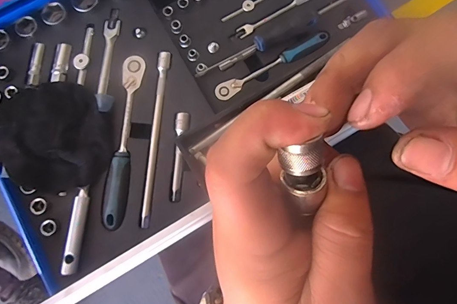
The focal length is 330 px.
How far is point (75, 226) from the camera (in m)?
0.420
